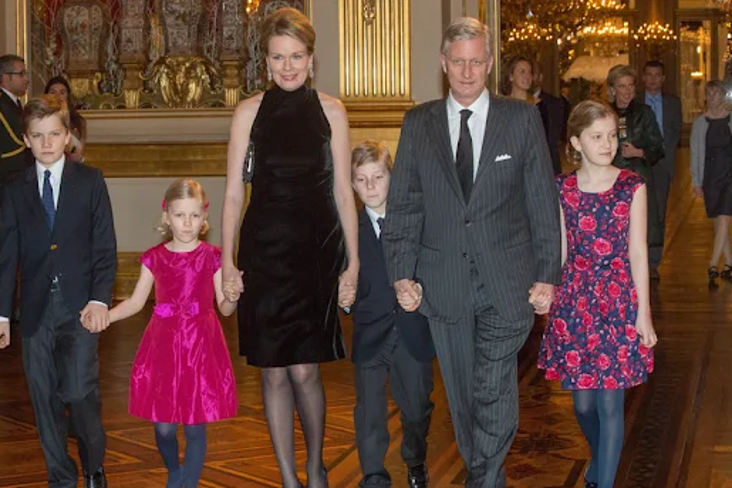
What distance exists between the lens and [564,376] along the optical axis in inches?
208

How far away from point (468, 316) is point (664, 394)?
292 centimetres

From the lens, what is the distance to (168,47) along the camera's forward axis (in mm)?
12966

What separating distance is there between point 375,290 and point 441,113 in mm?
688

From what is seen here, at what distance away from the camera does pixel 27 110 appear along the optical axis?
5.35 m

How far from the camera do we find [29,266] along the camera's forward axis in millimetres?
5379

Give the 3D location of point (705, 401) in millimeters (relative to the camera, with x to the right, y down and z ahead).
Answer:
(1578, 733, 7487)

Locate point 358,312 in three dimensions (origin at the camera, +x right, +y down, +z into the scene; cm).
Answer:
(-2, 23, 544)

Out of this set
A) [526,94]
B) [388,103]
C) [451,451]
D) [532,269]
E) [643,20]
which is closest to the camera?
[532,269]

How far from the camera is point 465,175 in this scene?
5.03 meters

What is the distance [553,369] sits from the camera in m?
5.33

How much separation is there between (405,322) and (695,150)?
7.87m

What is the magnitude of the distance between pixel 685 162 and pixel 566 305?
86.6 feet

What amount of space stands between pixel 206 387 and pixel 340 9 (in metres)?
6.91

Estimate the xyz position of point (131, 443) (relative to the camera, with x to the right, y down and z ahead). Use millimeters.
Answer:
(-974, 826, 6658)

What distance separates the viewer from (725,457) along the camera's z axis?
20.6ft

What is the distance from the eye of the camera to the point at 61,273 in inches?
210

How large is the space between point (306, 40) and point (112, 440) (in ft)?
7.95

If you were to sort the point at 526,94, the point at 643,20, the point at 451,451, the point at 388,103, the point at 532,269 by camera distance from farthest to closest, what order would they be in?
the point at 643,20 → the point at 388,103 → the point at 526,94 → the point at 451,451 → the point at 532,269

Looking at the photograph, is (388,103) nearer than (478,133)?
No

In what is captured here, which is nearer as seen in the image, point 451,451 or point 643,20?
point 451,451

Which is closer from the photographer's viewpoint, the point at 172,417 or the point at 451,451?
the point at 172,417

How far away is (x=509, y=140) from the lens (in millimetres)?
5001
